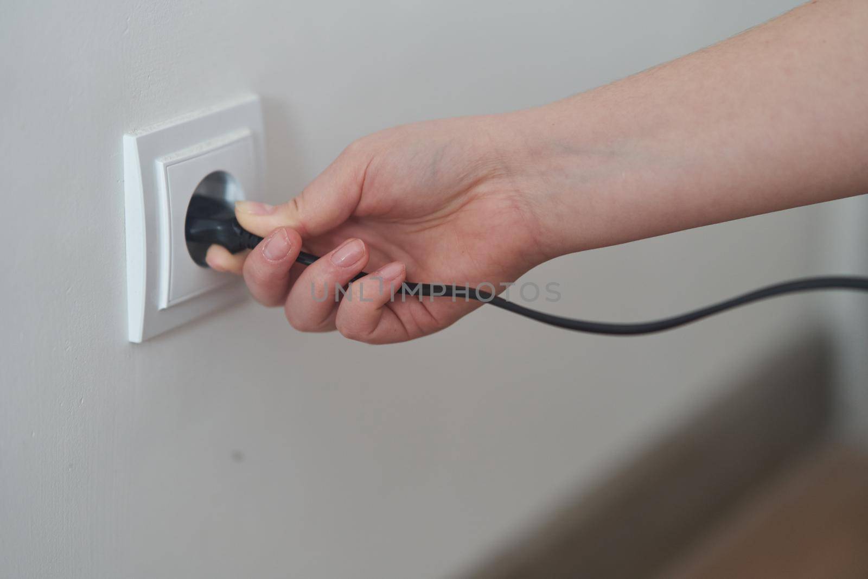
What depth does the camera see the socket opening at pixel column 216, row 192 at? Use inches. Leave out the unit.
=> 17.7
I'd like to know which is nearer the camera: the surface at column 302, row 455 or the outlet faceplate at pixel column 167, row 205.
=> outlet faceplate at pixel column 167, row 205
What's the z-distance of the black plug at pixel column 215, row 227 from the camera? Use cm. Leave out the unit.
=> 43.4
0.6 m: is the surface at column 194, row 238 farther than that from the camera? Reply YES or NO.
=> NO.
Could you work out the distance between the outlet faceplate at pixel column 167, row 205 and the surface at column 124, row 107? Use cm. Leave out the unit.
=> 3.9
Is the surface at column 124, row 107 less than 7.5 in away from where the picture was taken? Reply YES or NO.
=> NO.
